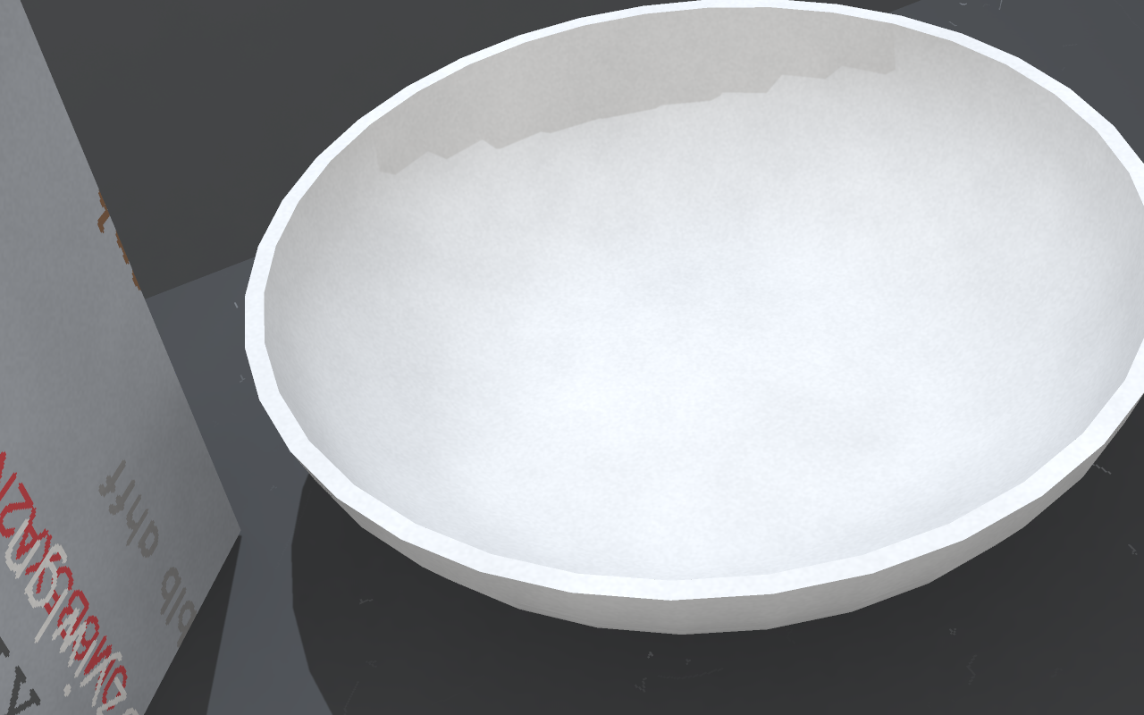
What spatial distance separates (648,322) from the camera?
266mm

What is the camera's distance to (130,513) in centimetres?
21.2

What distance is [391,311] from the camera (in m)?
0.258

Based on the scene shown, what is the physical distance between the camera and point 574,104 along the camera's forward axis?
0.927 ft

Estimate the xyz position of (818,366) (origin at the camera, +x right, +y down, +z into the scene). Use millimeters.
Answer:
(42, 2, 252)

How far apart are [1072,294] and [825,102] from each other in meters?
0.065

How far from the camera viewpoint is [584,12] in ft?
2.269

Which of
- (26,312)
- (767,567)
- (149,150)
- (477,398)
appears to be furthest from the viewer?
(149,150)

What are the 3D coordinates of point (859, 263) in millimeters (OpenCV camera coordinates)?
(52, -17, 268)

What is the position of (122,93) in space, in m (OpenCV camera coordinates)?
(-0.186, -0.109, 0.612)

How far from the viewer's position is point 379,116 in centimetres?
26.3

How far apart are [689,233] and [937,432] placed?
0.067 metres

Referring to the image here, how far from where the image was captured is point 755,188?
281 millimetres

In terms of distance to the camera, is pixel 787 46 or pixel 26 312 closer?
pixel 26 312

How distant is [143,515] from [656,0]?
1.765 feet

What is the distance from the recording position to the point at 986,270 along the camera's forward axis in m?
0.253

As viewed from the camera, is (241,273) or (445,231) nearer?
(445,231)

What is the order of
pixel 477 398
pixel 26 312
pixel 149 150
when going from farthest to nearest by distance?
pixel 149 150 > pixel 477 398 > pixel 26 312

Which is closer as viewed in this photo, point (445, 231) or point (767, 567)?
point (767, 567)

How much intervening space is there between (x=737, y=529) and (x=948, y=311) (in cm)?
5.8

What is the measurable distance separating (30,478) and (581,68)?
5.38 inches

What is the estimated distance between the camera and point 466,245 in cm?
27.3

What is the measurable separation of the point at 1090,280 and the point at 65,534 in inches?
6.19
